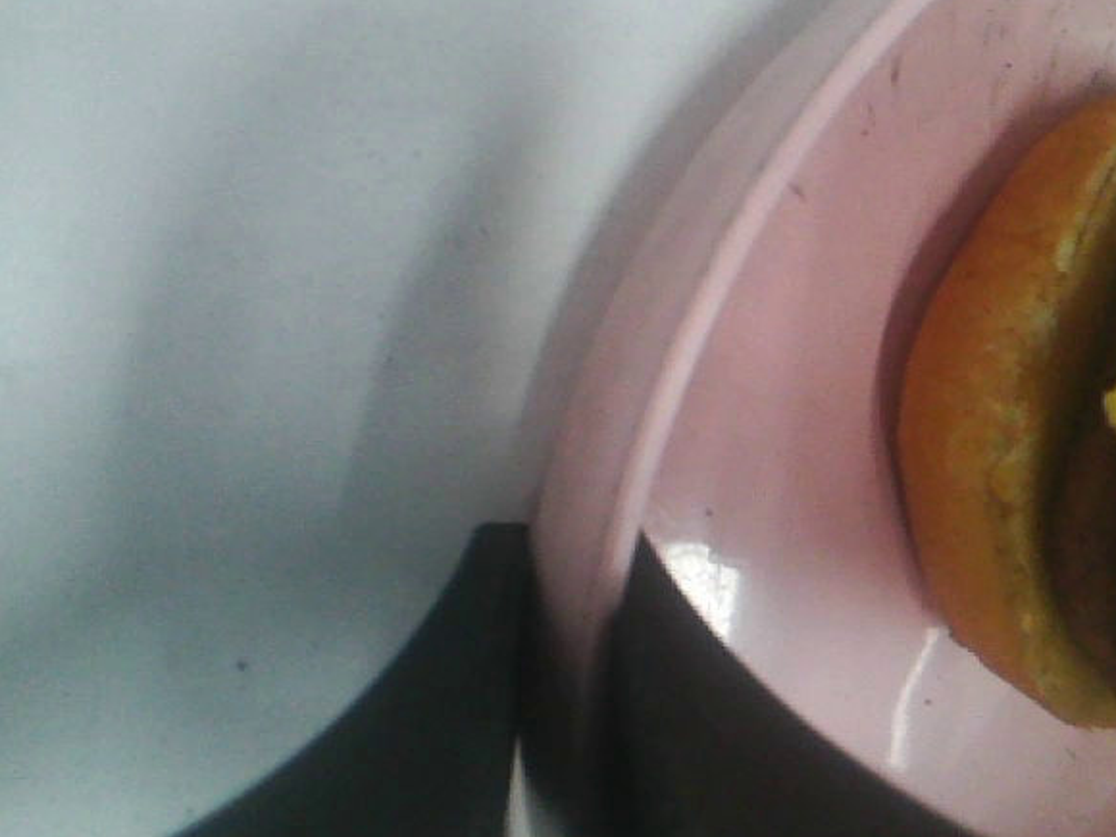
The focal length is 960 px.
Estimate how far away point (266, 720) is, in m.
0.12
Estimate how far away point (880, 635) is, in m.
0.15
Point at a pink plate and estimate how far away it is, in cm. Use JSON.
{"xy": [784, 476], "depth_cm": 13.7}
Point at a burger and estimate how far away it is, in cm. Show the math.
Location: (1014, 418)
Opposite edges: (1032, 151), (1032, 697)
Size in pixels = 697 - 151 = 546 px
Physical size ~ 7.9 cm
Distance from the camera = focal length * physical size / size in pixels = 960 * 7.9 / 546 = 13.9 cm
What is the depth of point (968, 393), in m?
0.14
